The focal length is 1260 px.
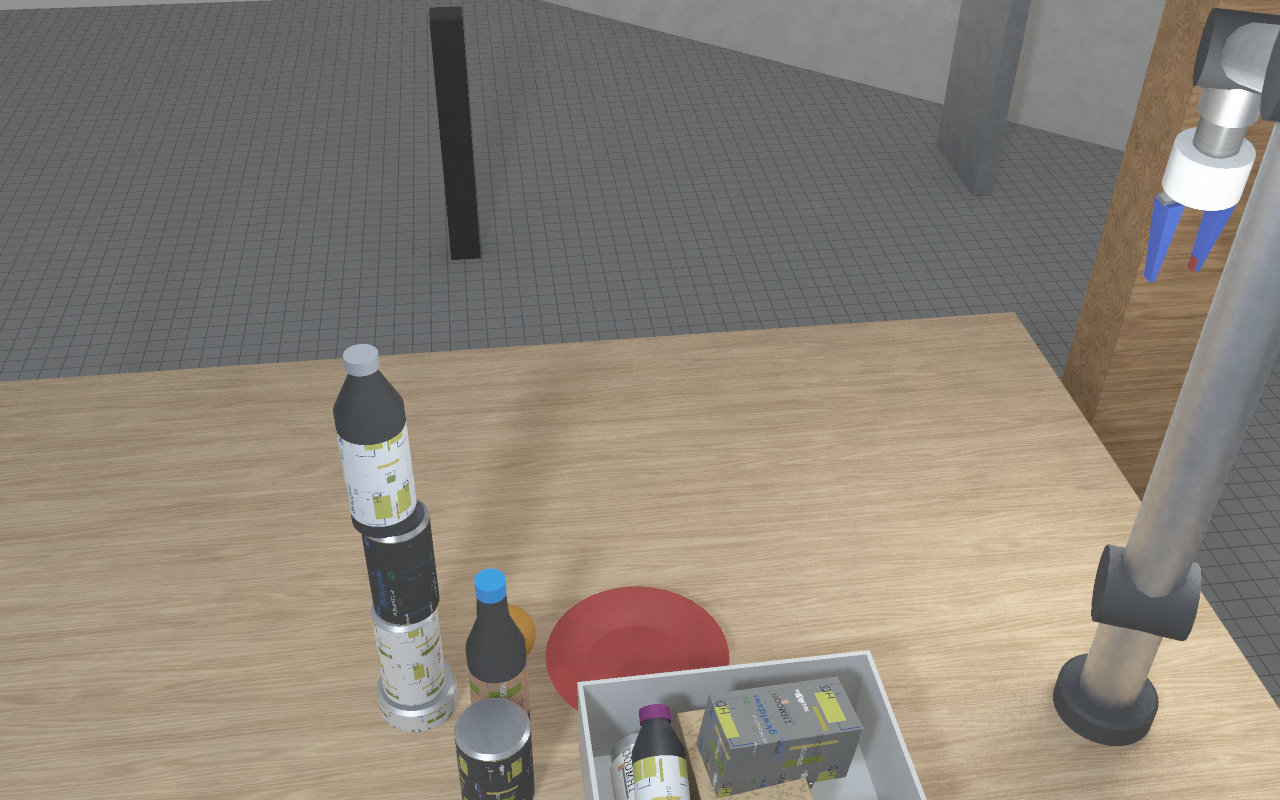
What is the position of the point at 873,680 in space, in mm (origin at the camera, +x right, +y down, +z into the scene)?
(235, 282, 1262)

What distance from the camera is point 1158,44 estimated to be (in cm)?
187.5

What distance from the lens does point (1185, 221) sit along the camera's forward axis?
1934 mm

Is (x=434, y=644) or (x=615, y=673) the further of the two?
(x=615, y=673)

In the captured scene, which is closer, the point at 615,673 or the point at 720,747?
the point at 720,747

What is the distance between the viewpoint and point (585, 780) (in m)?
1.245

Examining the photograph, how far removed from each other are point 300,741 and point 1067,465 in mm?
1045

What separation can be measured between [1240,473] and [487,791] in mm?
2265

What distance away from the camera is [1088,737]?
1339 millimetres

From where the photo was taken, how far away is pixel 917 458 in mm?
1709

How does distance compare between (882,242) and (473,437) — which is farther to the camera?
(882,242)

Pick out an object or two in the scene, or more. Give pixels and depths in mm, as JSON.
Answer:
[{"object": "bottle", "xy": [374, 447], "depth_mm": 1109}, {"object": "box", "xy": [778, 735], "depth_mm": 1147}]

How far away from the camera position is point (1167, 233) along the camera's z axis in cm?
142.7

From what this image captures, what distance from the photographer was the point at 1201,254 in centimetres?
147.6

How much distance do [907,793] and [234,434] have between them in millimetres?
1029

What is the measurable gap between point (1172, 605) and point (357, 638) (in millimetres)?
874

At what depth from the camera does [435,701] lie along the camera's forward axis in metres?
1.330

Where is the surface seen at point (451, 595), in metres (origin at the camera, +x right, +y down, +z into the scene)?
(-0.225, 0.233, 1.498)
